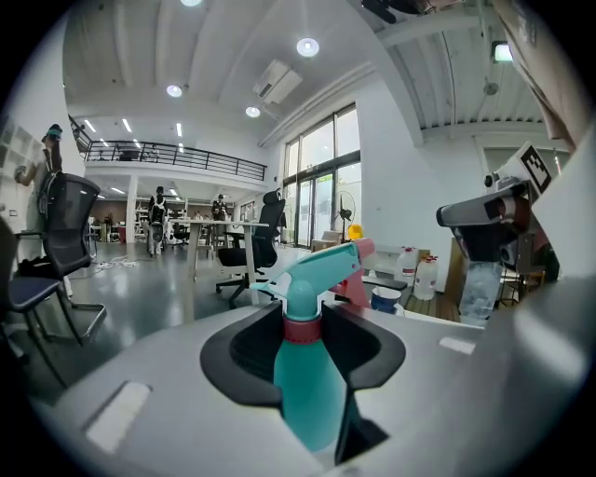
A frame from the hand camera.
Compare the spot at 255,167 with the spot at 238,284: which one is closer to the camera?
the spot at 238,284

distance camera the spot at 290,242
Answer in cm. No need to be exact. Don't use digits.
five hundred two centimetres

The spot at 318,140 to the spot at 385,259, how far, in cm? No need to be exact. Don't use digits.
four hundred eleven centimetres

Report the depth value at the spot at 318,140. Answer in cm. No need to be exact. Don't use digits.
four hundred nine centimetres

